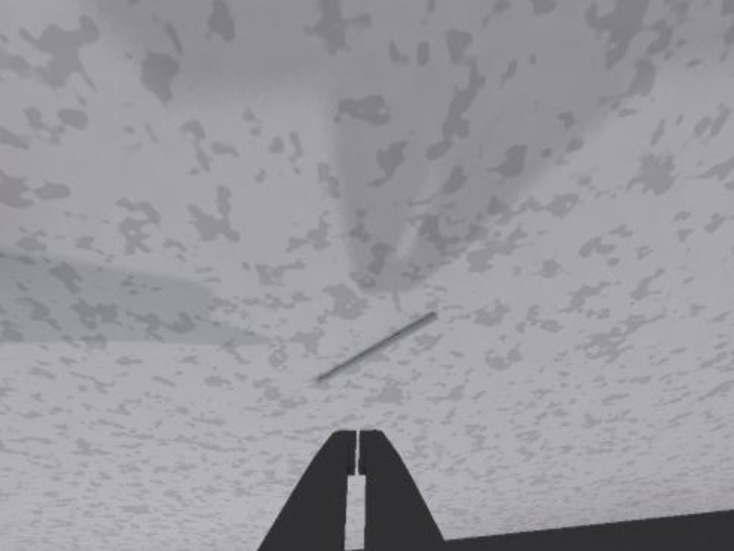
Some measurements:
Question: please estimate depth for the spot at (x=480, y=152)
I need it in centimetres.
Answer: 10.3

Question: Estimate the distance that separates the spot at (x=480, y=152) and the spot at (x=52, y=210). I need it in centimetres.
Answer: 13.0

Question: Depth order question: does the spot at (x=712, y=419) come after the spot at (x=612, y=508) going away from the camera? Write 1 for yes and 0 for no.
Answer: 0

